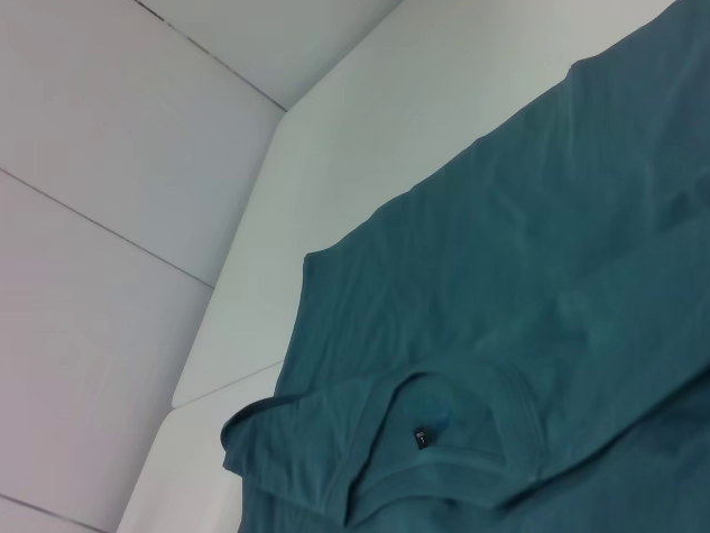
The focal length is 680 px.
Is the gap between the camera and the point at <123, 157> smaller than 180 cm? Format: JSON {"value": true}
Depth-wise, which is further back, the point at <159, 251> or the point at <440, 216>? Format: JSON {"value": "point at <159, 251>"}
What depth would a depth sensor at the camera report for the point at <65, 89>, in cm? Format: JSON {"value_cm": 103.8}
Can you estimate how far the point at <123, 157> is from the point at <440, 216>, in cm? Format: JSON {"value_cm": 64.8}
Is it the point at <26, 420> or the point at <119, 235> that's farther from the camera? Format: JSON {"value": "point at <119, 235>"}
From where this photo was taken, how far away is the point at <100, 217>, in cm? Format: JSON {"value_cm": 102.4}
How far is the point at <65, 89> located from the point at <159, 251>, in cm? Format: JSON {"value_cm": 27.8}
